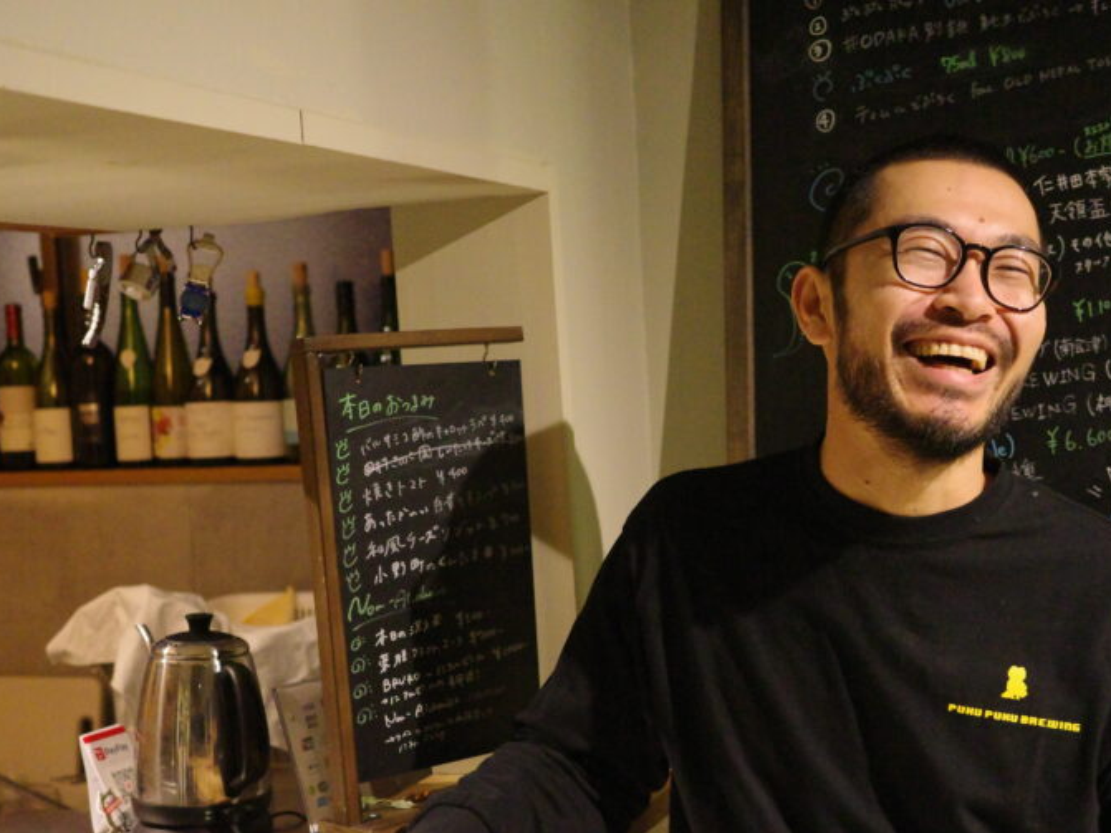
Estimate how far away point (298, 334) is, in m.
2.837
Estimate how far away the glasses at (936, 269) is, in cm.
128.2
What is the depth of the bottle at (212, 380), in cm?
296.4
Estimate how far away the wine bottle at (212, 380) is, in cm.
296.4
